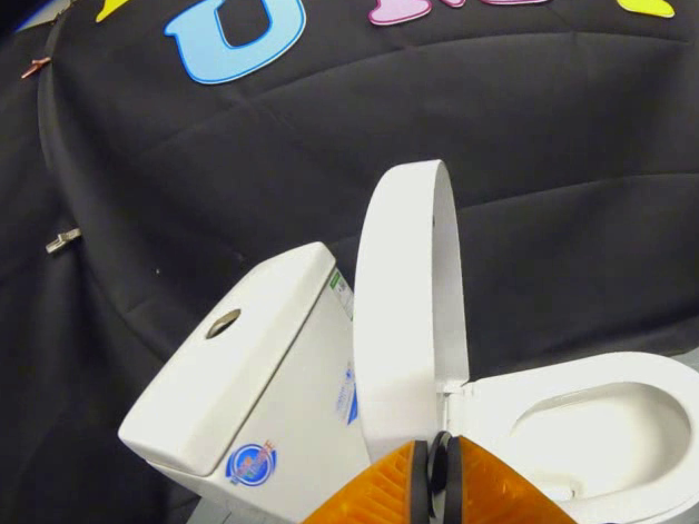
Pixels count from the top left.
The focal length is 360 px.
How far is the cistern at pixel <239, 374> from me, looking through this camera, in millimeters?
The camera is 298 millimeters from the cistern at pixel <239, 374>.
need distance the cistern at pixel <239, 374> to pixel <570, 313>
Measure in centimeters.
It comes to 83.6 centimeters.
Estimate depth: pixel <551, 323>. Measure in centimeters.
Approximately 82.9 centimeters.
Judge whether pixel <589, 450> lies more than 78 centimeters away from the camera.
No.
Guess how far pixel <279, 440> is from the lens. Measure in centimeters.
29.7 centimeters or so.
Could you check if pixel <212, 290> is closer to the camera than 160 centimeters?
Yes.
